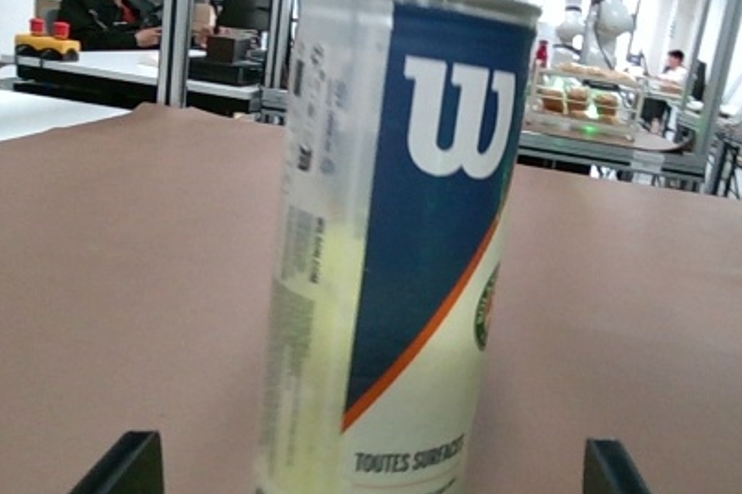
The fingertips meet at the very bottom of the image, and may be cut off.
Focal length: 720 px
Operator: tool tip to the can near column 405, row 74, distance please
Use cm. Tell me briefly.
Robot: 10.2 centimetres from the fingertips.
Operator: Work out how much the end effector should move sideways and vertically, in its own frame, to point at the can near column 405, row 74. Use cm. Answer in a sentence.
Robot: You'd move 0.7 centimetres to the right and 9.5 centimetres up.
